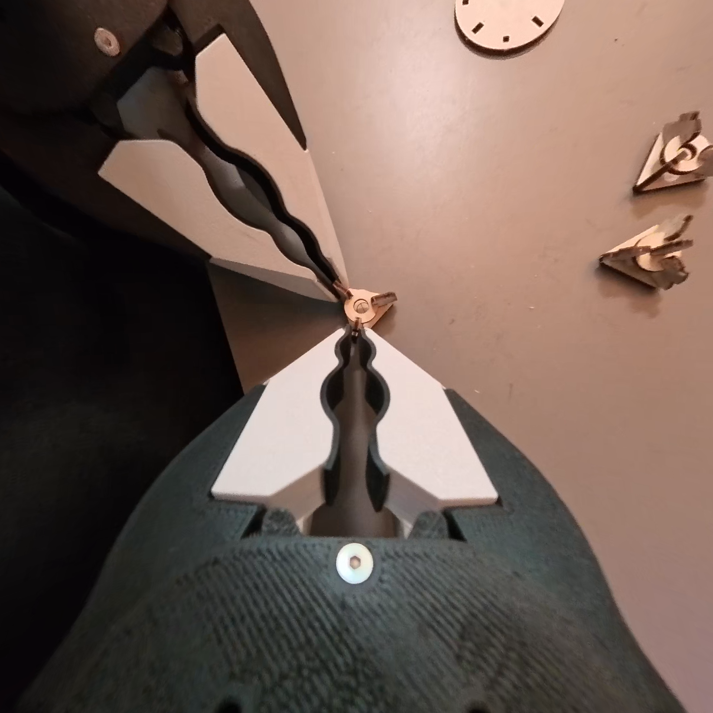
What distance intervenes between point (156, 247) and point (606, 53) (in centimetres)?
26.4

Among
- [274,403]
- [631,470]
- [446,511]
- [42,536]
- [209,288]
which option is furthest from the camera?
[209,288]

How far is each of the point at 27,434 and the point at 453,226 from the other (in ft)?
0.704

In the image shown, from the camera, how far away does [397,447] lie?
75 mm

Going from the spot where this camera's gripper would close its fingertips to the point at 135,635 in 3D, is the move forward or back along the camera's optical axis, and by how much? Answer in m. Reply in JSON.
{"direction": "back", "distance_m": 0.111}

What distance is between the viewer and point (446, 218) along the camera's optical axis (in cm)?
16.1

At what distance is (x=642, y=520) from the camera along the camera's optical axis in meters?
0.144

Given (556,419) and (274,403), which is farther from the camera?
(556,419)

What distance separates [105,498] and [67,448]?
0.090 feet

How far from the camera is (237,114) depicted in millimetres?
108

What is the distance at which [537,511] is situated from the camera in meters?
0.062

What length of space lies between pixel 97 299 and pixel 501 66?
244mm

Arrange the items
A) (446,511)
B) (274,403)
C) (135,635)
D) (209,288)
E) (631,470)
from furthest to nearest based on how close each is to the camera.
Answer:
(209,288) → (631,470) → (274,403) → (446,511) → (135,635)

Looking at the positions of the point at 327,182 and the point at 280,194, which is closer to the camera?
the point at 280,194

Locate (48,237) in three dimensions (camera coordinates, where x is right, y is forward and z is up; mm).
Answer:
(-153, 149, 59)

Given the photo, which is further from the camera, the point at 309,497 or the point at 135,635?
the point at 309,497

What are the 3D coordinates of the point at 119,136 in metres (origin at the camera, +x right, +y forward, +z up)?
(-0.079, 0.100, 0.074)

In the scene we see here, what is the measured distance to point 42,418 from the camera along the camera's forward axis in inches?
4.95

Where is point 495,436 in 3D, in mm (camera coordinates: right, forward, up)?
(36, 78, -21)

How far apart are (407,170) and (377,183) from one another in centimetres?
1.7

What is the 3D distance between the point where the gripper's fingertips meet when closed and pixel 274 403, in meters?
0.074

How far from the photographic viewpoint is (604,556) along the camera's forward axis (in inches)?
5.77

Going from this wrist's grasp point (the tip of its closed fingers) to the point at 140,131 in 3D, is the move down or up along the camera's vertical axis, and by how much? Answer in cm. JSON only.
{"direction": "up", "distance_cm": 7.2}

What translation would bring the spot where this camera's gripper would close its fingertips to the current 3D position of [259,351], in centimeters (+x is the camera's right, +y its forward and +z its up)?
(-5.8, 2.5, -1.1)

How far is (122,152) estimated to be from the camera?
3.86 inches

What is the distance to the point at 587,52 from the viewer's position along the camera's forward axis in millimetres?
150

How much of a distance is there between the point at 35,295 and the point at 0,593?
116 mm
